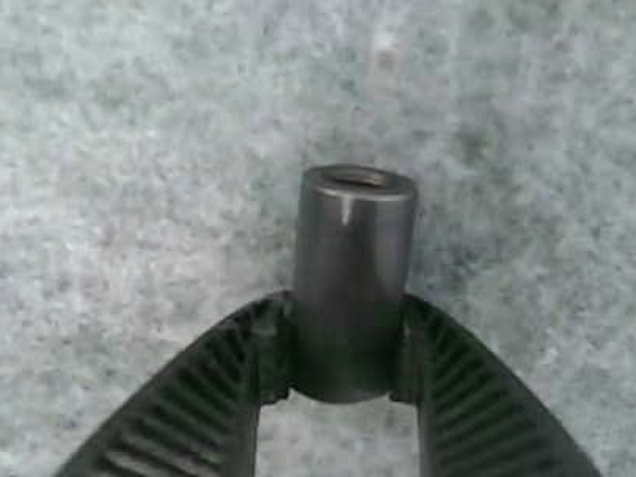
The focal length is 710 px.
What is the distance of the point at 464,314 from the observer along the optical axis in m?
0.129

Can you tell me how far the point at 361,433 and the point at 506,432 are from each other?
4.5 centimetres

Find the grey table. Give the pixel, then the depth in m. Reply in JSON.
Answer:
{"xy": [625, 60], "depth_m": 0.117}

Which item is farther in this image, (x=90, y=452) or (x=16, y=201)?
(x=16, y=201)

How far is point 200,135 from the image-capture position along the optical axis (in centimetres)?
12.3

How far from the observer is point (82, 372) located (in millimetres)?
134

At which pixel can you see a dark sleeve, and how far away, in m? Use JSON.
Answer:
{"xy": [355, 250], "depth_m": 0.107}

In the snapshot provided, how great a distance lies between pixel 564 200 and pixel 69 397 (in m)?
0.096

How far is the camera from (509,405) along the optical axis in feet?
0.320

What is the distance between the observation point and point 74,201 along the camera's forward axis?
12.7 cm

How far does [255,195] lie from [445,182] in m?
0.033

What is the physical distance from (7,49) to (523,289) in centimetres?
9.8

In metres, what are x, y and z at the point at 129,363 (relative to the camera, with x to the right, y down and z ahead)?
(-0.034, 0.022, 0.134)

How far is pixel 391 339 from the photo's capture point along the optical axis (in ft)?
0.381

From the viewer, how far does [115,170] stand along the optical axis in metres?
0.126

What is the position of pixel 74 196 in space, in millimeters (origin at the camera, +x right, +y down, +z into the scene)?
(-42, -7, 127)

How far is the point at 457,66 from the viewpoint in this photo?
0.118 metres
